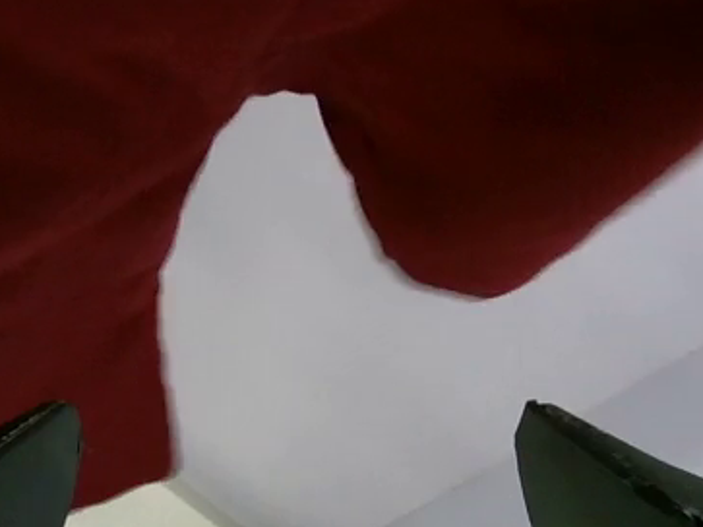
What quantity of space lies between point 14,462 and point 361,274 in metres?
0.588

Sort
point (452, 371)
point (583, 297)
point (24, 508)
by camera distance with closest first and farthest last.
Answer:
point (24, 508)
point (583, 297)
point (452, 371)

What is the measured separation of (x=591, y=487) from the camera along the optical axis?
11.0 cm

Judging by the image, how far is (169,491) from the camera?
2.714 feet

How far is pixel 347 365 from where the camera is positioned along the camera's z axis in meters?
0.747

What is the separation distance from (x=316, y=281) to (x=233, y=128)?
6.25 inches

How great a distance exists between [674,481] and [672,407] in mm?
604

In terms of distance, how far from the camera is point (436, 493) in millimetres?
806

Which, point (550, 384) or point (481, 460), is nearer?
point (550, 384)

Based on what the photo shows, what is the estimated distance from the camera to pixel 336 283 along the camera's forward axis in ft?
2.320

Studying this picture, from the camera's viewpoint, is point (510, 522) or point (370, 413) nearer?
point (510, 522)

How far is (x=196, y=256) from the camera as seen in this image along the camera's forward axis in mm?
715

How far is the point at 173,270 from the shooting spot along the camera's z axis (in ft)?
2.383

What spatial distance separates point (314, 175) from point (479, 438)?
31.4 centimetres

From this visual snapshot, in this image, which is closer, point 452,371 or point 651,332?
point 651,332

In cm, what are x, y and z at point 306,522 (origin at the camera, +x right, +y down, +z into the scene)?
(-5.1, 29.7, 85.8)

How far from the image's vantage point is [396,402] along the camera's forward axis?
2.492ft

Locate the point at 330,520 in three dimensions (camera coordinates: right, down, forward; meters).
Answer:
(-0.024, 0.291, 0.850)

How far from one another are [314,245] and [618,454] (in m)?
0.587

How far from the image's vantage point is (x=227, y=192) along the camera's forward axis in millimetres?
679

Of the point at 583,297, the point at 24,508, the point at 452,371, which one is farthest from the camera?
the point at 452,371

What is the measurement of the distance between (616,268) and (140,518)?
1.741ft

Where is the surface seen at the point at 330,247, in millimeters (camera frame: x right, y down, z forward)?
(-20, -14, 689)
